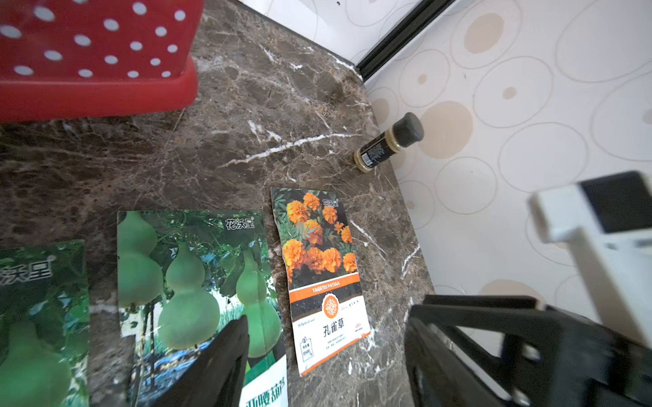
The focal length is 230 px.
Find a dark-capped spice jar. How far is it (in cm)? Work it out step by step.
Position in the image: (387, 143)
Opposite edges: (357, 167), (420, 121)
Size in pixels = sqrt((420 - 357)**2 + (167 - 121)**2) = 78 px
Actual size ~ 11.1 cm
Depth = focal length * actual size / size in pixels = 230 * 11.1 / 78 = 32.7 cm
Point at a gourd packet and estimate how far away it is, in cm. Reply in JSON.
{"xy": [197, 282], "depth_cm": 17.7}
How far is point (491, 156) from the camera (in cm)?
40.7
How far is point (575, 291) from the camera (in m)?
0.351
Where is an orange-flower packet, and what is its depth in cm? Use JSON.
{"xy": [319, 268], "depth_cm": 26.4}
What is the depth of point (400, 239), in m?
0.403
